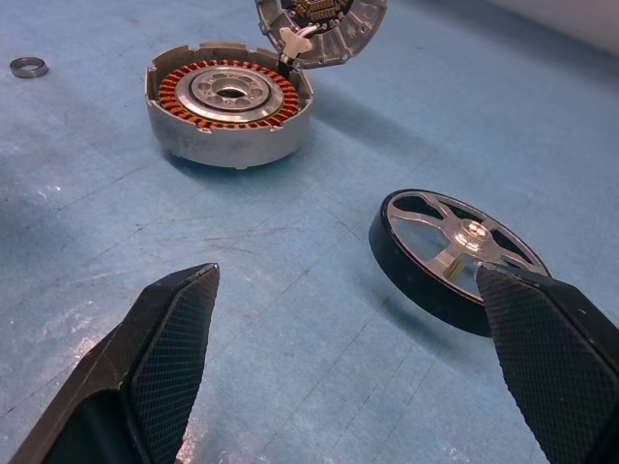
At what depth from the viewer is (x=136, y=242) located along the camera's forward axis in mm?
183

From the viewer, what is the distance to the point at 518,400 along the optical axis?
8.2cm

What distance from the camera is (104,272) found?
170 mm

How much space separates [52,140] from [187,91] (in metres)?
0.083

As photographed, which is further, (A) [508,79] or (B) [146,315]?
(A) [508,79]

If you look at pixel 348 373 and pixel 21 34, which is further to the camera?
pixel 21 34

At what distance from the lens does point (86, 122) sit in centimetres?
23.3

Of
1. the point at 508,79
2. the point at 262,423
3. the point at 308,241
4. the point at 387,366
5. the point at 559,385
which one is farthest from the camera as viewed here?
the point at 508,79

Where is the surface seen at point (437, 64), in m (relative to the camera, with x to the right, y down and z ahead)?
(0.127, -0.162, 0.365)

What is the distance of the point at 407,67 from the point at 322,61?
0.155 m

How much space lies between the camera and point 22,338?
14.7cm

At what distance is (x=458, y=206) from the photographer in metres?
0.209

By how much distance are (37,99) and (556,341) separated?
294 mm

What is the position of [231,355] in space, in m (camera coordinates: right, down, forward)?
(-0.030, 0.050, 0.155)

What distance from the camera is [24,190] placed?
0.192 metres

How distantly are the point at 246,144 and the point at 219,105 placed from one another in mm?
32

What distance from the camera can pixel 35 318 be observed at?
0.502 ft

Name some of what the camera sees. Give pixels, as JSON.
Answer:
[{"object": "small metal ring", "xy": [28, 67]}]
